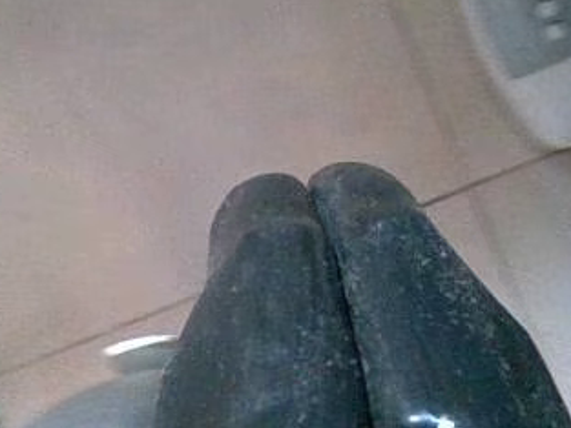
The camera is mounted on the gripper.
[INFO] pixel x=531, y=201 vs pixel x=163, y=417 farther: pixel x=531, y=201
[INFO] camera range to pixel x=157, y=104 (inches): 25.0
[INFO] pixel x=352, y=243 vs pixel x=30, y=11 farther: pixel x=30, y=11
[INFO] real distance pixel x=157, y=104 to pixel x=30, y=11 (inches): 5.6
[INFO] distance from pixel x=163, y=417 to pixel x=531, y=201 (inches): 24.4
[INFO] distance camera to pixel x=104, y=277 (inches): 25.1
